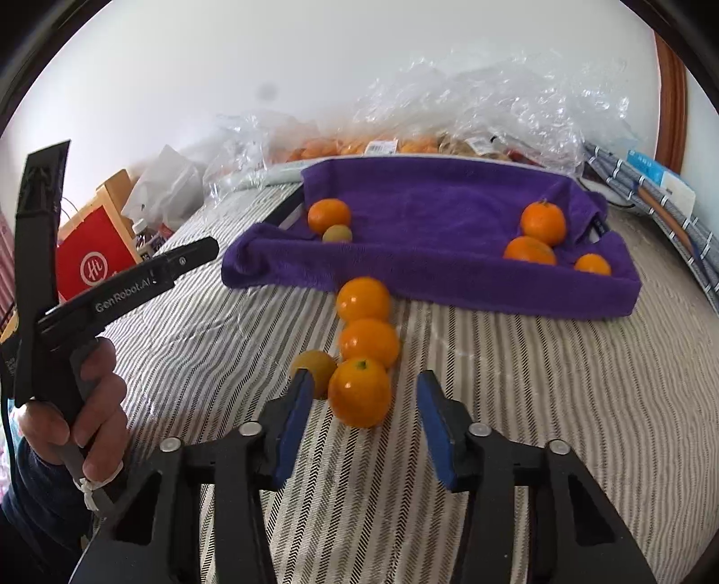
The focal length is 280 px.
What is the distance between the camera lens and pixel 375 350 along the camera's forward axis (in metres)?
0.146

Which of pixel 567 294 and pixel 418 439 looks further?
pixel 567 294

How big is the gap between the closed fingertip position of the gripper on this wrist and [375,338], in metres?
0.028

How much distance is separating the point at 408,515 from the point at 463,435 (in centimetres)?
6.6

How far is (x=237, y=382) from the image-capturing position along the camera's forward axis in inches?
6.55

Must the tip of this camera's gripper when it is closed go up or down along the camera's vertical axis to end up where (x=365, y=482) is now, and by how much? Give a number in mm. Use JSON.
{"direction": "down", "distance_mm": 50}

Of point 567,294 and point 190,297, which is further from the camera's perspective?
point 190,297

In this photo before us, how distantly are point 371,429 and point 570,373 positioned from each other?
0.126m

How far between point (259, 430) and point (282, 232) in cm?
20.7

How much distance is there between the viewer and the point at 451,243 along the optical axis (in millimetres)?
228

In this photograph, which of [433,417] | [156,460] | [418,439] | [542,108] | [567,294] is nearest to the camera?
[156,460]

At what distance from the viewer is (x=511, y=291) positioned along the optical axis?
0.163 meters

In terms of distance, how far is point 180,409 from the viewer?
0.154 metres

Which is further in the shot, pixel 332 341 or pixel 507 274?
pixel 332 341

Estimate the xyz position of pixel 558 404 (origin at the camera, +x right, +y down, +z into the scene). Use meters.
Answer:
(0.112, 0.056, 0.124)

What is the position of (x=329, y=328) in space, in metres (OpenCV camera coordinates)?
(-0.024, 0.015, 0.190)

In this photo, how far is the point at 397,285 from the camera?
18.9cm

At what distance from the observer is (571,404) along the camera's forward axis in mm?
122

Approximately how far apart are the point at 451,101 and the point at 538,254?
355 mm

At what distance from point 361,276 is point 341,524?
0.156 meters

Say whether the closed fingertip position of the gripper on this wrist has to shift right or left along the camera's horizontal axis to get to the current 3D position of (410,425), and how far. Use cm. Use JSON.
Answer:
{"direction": "right", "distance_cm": 2.3}

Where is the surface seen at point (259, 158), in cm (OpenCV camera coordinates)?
(-15.5, -21.8, 34.4)

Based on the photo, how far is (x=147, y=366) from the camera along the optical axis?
18.4 cm

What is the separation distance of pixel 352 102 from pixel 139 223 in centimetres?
45.2

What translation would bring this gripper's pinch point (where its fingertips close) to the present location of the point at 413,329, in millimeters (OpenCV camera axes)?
(31, -22, 49)

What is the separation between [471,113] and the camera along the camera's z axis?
33.4 centimetres

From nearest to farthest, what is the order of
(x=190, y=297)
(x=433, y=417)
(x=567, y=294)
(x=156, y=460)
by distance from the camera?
(x=156, y=460)
(x=433, y=417)
(x=567, y=294)
(x=190, y=297)
